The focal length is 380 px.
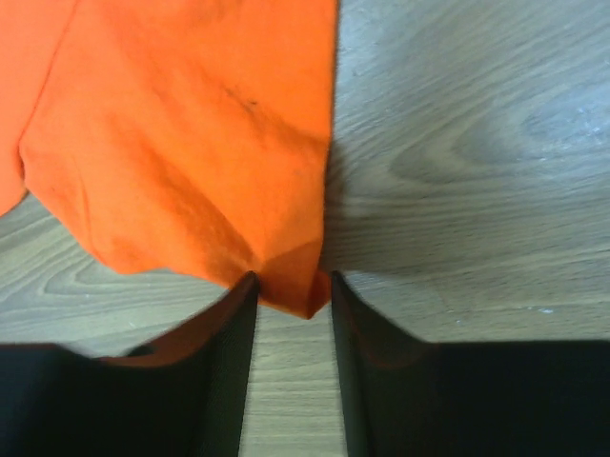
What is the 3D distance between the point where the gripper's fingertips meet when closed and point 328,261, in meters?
0.019

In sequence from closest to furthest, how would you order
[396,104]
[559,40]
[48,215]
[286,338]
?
1. [559,40]
2. [396,104]
3. [286,338]
4. [48,215]

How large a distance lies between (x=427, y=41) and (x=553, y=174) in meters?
0.055

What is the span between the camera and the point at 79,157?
176mm

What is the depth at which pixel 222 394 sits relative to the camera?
0.297ft

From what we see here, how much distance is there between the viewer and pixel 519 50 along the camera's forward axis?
101 millimetres

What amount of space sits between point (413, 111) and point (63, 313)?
10.98 inches

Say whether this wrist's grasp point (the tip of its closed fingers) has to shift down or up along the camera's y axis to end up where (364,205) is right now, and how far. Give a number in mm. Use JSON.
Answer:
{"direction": "up", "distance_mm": 29}

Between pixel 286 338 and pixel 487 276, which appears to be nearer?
pixel 487 276

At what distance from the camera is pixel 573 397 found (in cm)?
3.0

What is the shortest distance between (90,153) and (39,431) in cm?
16.5

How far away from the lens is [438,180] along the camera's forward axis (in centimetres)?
12.5

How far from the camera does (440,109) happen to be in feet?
0.377

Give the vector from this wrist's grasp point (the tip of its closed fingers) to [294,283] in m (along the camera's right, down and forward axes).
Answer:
(0.000, 0.003, 0.008)

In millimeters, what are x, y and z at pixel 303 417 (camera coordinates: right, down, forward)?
(-2, 110, 218)

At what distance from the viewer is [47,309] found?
278 mm

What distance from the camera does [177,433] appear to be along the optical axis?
6.4 centimetres

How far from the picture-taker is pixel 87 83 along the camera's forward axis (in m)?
0.157

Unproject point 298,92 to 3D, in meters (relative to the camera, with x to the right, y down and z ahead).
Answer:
(-0.003, -0.047, 0.128)

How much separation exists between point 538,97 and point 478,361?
100mm

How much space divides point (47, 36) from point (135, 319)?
0.527 ft

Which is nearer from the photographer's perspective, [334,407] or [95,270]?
[334,407]

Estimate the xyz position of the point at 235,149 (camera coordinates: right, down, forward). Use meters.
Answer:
(-0.028, -0.032, 0.145)

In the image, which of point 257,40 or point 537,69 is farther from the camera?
point 257,40

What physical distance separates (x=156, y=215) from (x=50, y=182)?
70 millimetres

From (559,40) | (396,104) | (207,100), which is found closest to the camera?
(559,40)

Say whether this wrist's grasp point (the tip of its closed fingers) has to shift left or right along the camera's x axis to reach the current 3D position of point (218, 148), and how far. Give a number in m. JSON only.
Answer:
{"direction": "left", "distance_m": 0.029}
